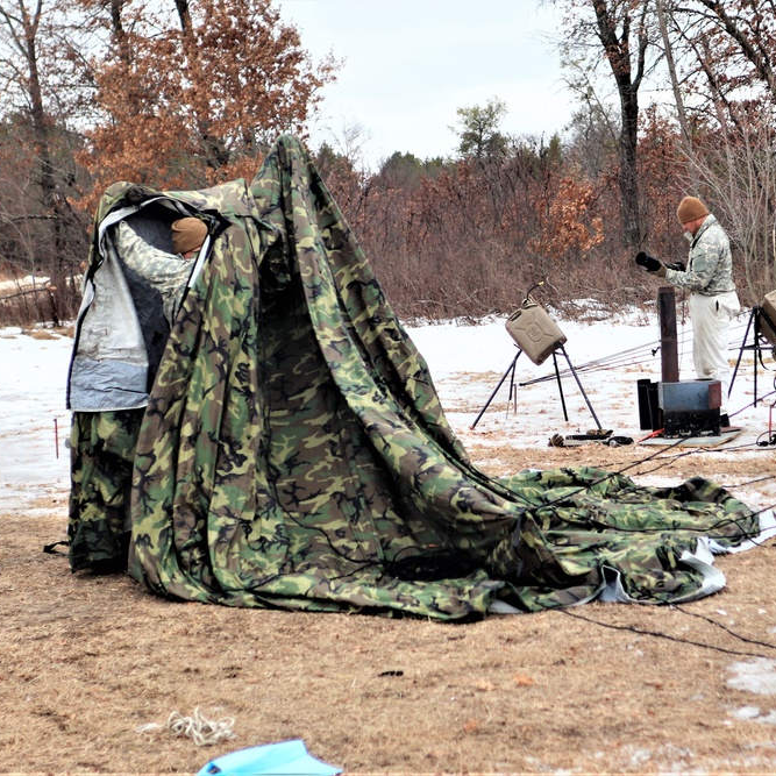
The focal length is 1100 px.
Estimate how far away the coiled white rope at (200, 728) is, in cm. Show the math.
Edge pixels: (168, 716), (233, 737)
Real size ≈ 24.3 cm
Size in pixels = √((233 − 168)² + (737 − 716)²) = 68 px
Depth = focal length × real size ÷ size in pixels = 1100 × 24.3 ÷ 68 = 393.1 cm
